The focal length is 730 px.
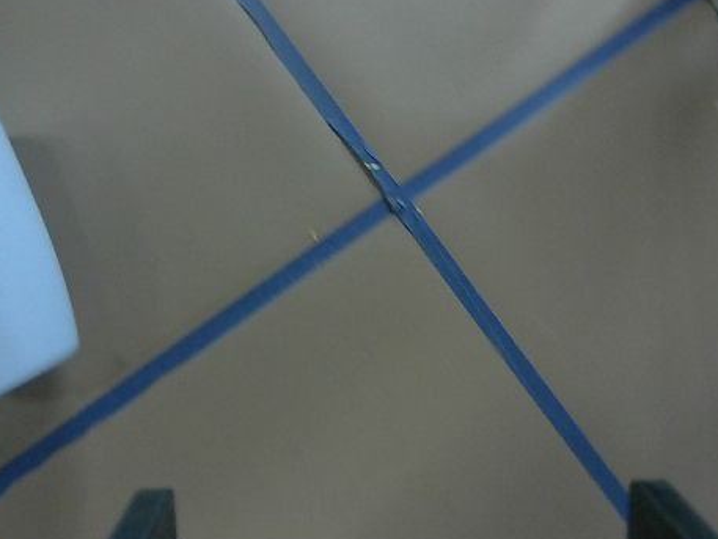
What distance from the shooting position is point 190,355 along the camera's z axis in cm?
32.3

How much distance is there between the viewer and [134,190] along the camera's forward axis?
32.5 cm

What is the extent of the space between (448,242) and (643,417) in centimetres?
13.0

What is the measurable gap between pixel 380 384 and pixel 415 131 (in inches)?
4.84

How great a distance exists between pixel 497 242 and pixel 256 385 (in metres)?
0.13

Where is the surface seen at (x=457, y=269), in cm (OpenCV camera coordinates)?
(4.8, 0.0, 35.3)

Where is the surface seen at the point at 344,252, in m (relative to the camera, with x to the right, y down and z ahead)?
(-0.007, -0.008, 0.342)

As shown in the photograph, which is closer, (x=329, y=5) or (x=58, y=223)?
(x=58, y=223)

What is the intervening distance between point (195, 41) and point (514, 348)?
21.0 centimetres

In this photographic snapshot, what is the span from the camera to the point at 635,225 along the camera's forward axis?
0.38 meters

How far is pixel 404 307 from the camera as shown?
0.35 m

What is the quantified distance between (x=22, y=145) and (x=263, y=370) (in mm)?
146

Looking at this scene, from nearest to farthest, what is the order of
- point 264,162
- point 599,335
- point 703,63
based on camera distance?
point 264,162, point 599,335, point 703,63

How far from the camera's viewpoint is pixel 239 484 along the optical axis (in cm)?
32.2

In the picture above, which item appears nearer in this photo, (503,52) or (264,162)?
(264,162)

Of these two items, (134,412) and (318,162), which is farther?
(318,162)

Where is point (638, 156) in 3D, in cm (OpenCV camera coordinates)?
(14.5, -5.9, 38.0)

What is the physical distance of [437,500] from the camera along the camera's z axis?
1.115 feet

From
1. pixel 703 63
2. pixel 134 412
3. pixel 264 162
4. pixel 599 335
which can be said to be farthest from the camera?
pixel 703 63

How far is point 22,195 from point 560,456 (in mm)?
265

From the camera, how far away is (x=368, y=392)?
1.109 feet

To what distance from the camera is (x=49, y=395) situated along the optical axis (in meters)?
0.31

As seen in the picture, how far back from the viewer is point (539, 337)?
358 mm
